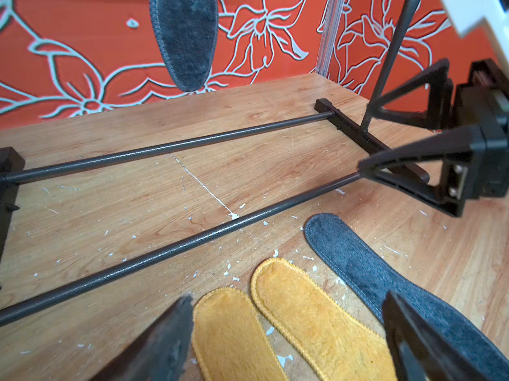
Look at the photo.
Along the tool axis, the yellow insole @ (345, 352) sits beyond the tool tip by 50 mm.
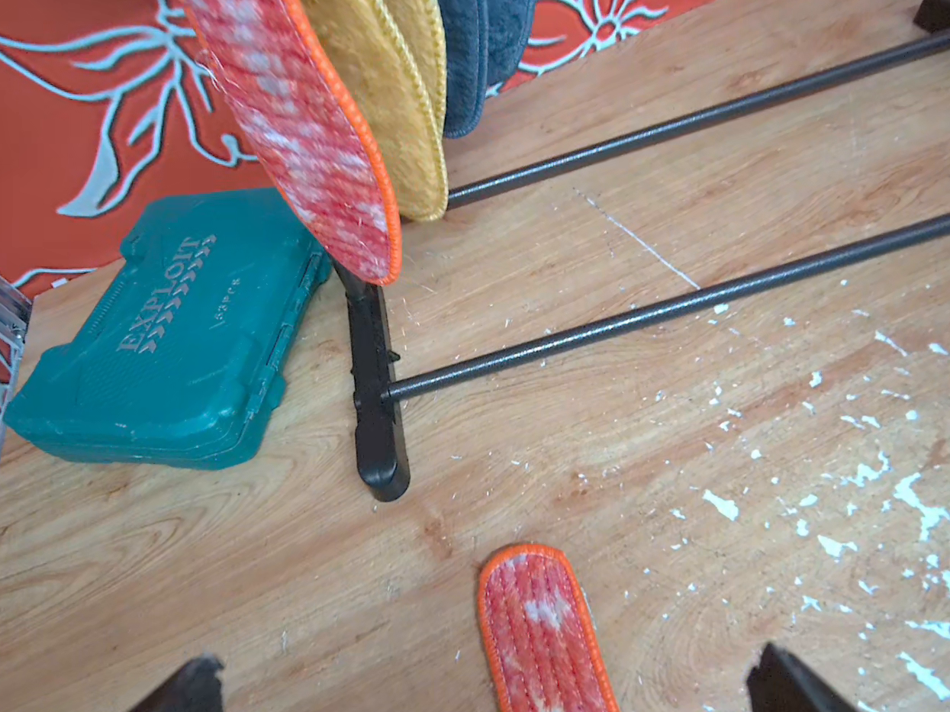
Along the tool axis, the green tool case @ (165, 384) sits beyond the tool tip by 251 mm.
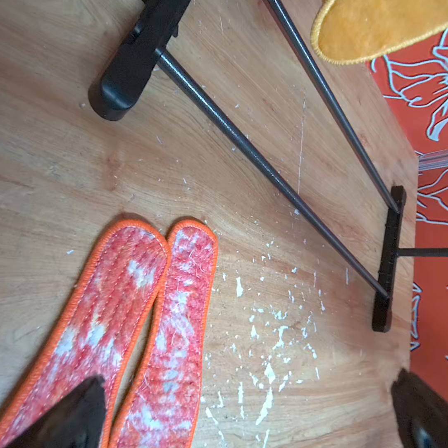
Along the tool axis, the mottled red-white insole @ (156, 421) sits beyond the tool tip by 75 mm.
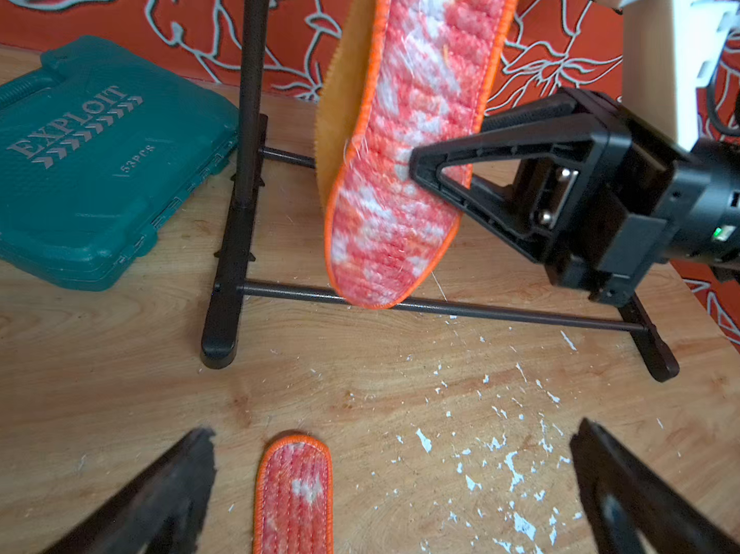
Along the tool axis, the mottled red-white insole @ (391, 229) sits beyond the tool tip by 107 mm.
